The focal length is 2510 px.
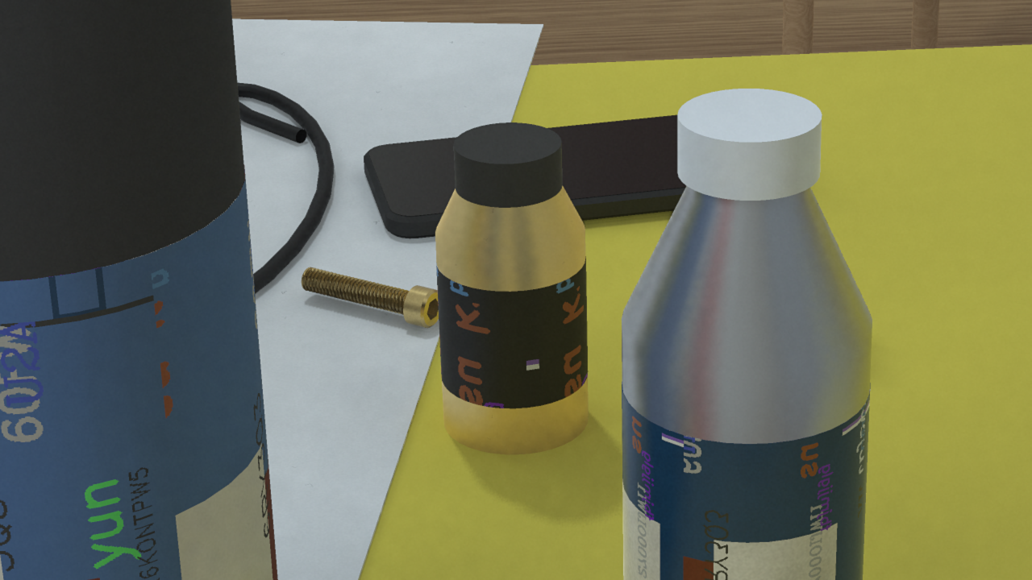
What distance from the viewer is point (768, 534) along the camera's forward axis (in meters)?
0.538

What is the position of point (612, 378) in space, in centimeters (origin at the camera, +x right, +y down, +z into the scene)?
(2.9, 2.7, 75.6)

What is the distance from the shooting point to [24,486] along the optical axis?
1.593 ft

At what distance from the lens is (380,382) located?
755 millimetres

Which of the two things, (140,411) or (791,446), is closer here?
(140,411)

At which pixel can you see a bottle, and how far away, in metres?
(512, 295), 0.693 metres

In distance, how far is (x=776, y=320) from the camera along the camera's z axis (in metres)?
0.521

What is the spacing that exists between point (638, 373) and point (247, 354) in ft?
0.278

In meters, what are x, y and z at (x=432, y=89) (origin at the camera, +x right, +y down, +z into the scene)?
(-0.032, -0.078, 0.972)

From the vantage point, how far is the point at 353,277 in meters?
0.799

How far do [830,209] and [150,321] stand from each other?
422 millimetres

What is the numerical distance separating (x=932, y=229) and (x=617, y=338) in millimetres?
132

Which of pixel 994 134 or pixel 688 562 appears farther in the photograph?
pixel 994 134

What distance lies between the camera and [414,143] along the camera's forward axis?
90.1 cm

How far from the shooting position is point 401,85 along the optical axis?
976mm

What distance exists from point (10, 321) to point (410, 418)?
27.4cm

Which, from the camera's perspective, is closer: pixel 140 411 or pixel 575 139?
pixel 140 411

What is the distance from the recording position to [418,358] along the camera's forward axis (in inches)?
30.27
